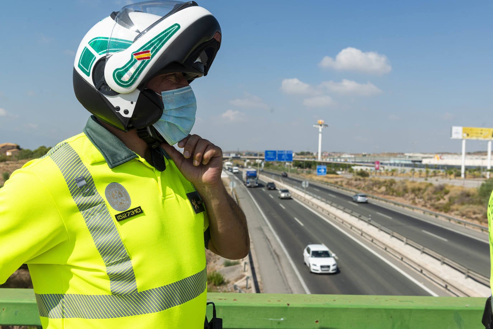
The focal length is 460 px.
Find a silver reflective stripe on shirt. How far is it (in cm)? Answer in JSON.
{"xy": [121, 301], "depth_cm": 100.6}
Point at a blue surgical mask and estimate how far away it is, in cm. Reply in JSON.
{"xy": [177, 114], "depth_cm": 106.8}
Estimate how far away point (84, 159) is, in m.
1.012
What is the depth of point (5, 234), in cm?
97.5
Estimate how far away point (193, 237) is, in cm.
104.5
